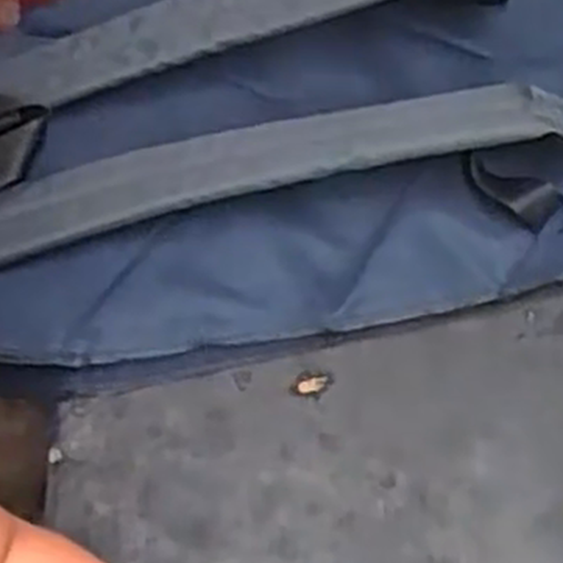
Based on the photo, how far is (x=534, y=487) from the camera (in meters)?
0.517

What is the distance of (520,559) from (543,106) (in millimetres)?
245

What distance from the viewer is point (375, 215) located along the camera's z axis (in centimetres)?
56.9

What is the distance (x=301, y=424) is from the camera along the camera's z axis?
543 mm

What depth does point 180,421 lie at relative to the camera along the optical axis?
0.544m

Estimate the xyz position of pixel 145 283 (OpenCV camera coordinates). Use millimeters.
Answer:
(-72, 1, 554)

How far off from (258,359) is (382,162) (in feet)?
0.416

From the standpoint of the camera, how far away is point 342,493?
1.704ft

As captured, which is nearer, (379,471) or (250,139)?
(379,471)

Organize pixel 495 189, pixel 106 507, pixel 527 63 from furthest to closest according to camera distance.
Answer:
pixel 527 63 → pixel 495 189 → pixel 106 507

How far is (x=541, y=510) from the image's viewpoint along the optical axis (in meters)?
0.510

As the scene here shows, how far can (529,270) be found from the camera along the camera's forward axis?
0.580 metres

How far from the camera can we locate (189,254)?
557mm

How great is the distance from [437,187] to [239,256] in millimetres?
116

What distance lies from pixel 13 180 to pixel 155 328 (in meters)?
0.125

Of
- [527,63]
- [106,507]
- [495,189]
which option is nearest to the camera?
[106,507]

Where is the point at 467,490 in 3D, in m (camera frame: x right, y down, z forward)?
(0.094, 0.105, 0.517)

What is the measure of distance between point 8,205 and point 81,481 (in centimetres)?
15.8

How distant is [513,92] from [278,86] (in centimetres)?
14.5

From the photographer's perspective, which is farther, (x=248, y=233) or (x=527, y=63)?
(x=527, y=63)

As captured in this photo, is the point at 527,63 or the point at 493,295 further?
the point at 527,63

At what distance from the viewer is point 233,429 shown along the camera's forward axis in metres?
0.542

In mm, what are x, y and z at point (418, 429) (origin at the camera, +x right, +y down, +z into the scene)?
(72, 77, 536)
